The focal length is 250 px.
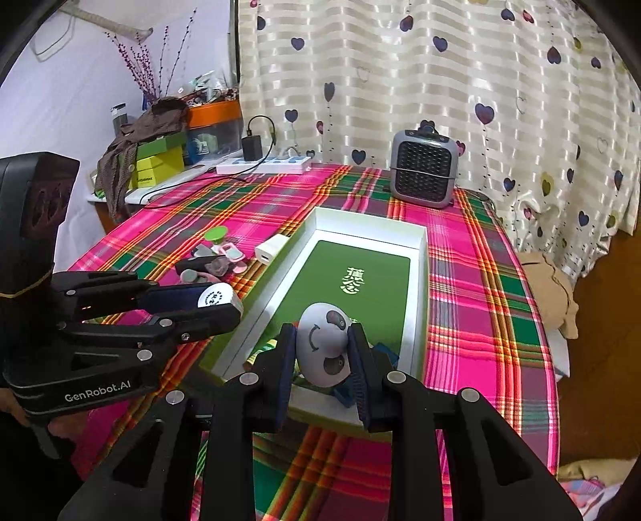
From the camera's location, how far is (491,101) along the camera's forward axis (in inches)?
17.23

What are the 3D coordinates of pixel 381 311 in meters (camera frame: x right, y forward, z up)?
(0.059, 0.224, -0.040)

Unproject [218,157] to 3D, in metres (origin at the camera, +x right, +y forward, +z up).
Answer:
(-0.369, 0.784, 0.408)

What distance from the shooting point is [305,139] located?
75.9 centimetres

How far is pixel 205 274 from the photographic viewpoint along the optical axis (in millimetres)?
239

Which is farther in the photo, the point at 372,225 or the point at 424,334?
the point at 372,225

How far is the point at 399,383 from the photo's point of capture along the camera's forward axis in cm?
7.3

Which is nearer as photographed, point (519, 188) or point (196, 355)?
point (196, 355)

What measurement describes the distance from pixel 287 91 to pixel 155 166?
1.576ft

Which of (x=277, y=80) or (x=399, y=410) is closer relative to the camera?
(x=399, y=410)

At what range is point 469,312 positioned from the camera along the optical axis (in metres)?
0.217

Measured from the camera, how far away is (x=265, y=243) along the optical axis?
28.8 cm

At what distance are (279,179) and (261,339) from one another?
0.410 meters

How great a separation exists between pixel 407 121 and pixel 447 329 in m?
0.627

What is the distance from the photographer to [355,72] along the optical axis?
1.730 feet

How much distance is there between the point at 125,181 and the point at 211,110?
1.208 feet

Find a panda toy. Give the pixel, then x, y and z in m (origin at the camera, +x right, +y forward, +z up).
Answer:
(323,345), at (0.002, 0.114, -0.036)

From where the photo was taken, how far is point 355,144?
664 mm
